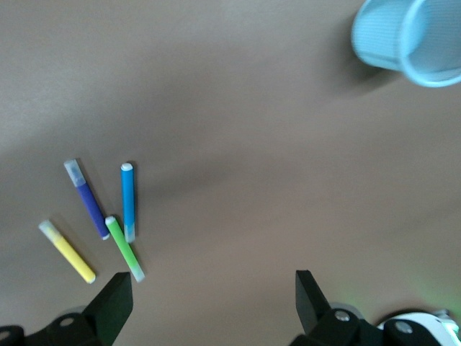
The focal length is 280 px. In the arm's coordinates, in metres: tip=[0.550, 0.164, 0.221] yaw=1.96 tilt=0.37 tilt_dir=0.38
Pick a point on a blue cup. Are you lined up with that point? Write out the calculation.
Blue cup: at (416, 41)
Where the gripper would land: (222, 137)
Error right in the picture ≈ 0.223 m
Error up in the picture ≈ 0.115 m
Picture right, in the arm's axes = (cos(yaw), sin(yaw)) = (cos(1.96), sin(1.96)) = (-0.379, 0.925)
Picture up, in the arm's axes = (-sin(yaw), cos(yaw)) = (-0.925, -0.379)
Move = error right × picture right + error up × picture up = 0.223 × (-0.379, 0.925) + 0.115 × (-0.925, -0.379) = (-0.191, 0.163) m
Goal = tip + move = (0.550, 0.164) + (-0.191, 0.163) = (0.359, 0.327) m
Distance to move = √((-0.191)² + 0.163²) = 0.251 m
Lined up (within 0.02 m)? 0.251 ≥ 0.02, so no
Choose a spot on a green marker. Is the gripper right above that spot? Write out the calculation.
Green marker: at (112, 225)
Where the gripper would land: (222, 137)
Error right in the picture ≈ -0.166 m
Error up in the picture ≈ -0.132 m
Picture right, in the arm's axes = (cos(yaw), sin(yaw)) = (cos(1.96), sin(1.96)) = (-0.379, 0.925)
Picture up, in the arm's axes = (-sin(yaw), cos(yaw)) = (-0.925, -0.379)
Move = error right × picture right + error up × picture up = -0.166 × (-0.379, 0.925) + (-0.132) × (-0.925, -0.379) = (0.185, -0.104) m
Goal = tip + move = (0.550, 0.164) + (0.185, -0.104) = (0.735, 0.060) m
Distance to move = √(0.185² + (-0.104)²) = 0.212 m
Lined up (within 0.02 m)? 0.212 ≥ 0.02, so no
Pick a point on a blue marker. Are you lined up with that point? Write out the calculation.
Blue marker: at (127, 174)
Where the gripper would land: (222, 137)
Error right in the picture ≈ -0.129 m
Error up in the picture ≈ -0.045 m
Picture right, in the arm's axes = (cos(yaw), sin(yaw)) = (cos(1.96), sin(1.96)) = (-0.379, 0.925)
Picture up, in the arm's axes = (-sin(yaw), cos(yaw)) = (-0.925, -0.379)
Move = error right × picture right + error up × picture up = -0.129 × (-0.379, 0.925) + (-0.045) × (-0.925, -0.379) = (0.091, -0.102) m
Goal = tip + move = (0.550, 0.164) + (0.091, -0.102) = (0.641, 0.062) m
Distance to move = √(0.091² + (-0.102)²) = 0.137 m
Lined up (within 0.02 m)? 0.137 ≥ 0.02, so no
